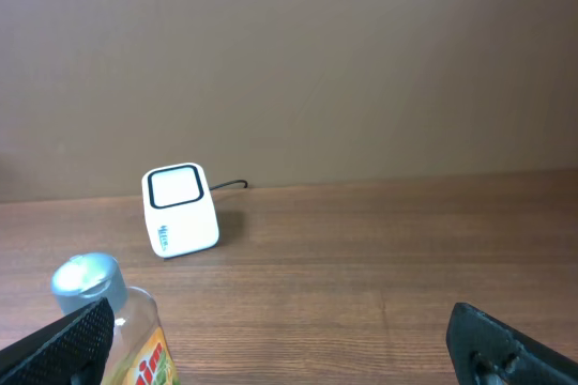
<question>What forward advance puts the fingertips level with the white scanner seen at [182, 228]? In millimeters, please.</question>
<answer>Approximately 317 millimeters</answer>
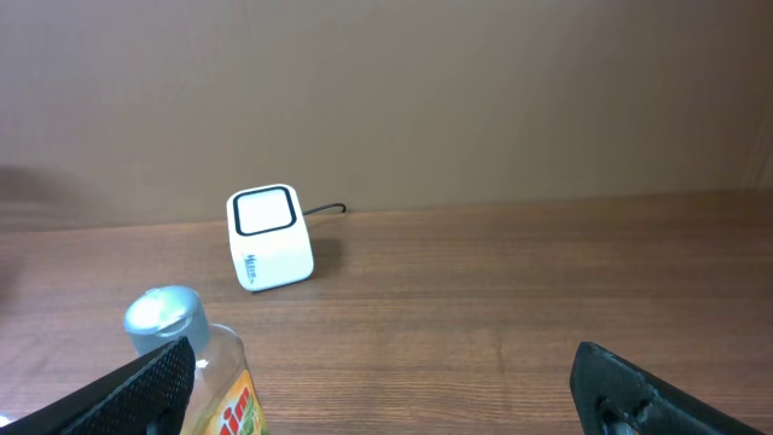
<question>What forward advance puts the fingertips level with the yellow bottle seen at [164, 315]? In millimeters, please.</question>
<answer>Approximately 62 millimeters</answer>
